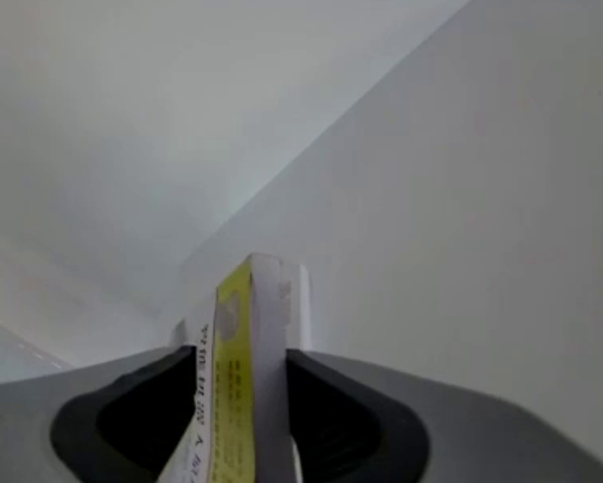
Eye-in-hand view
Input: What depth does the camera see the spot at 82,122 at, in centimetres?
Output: 29.2 cm
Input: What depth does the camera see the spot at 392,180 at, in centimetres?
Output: 39.0 cm
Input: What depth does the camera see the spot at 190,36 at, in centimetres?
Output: 24.2 cm
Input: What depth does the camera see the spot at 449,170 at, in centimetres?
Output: 34.9 cm
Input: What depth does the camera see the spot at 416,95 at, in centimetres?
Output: 32.2 cm
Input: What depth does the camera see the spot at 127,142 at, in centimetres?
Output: 33.6 cm
